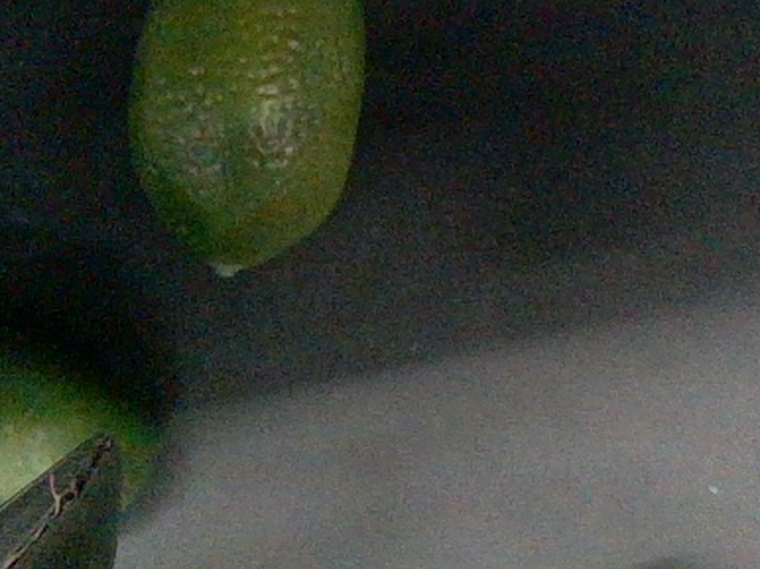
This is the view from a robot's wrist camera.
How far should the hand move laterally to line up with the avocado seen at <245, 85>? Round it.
Left 4 centimeters
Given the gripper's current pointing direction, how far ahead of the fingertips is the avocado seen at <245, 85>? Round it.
8 centimeters
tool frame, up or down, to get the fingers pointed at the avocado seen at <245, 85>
Up
